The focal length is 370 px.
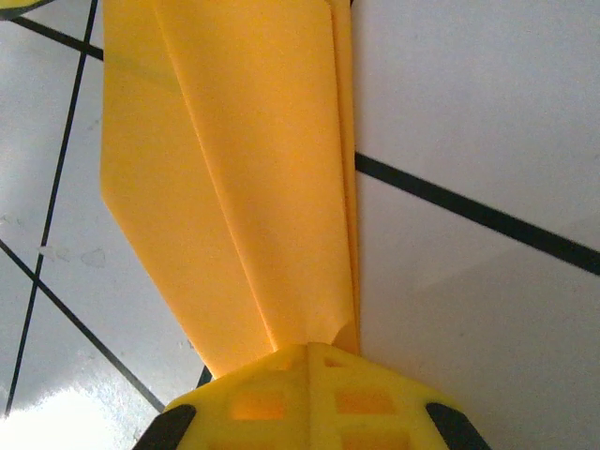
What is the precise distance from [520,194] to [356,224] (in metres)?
0.034

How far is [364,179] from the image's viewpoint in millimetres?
86

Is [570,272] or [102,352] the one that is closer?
[570,272]

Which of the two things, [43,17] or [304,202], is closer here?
[304,202]

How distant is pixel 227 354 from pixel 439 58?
9.3 cm

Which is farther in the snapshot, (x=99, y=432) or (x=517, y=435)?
(x=99, y=432)

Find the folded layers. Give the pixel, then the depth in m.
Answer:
(253, 178), 0.094 m

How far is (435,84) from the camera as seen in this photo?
7.8cm

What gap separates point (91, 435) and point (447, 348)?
0.145 m

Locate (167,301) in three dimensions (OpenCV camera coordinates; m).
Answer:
(-0.043, 0.023, 0.119)

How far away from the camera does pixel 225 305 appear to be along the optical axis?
10.5cm

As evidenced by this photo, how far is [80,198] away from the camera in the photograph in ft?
0.469

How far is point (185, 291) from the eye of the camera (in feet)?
0.372

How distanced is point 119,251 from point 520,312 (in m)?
0.124

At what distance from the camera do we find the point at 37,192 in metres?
0.159

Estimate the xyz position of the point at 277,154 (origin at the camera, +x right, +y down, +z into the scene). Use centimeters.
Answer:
(-0.6, -1.8, 9.0)

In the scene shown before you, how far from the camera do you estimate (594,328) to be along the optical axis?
66 millimetres

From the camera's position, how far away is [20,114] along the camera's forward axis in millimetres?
162
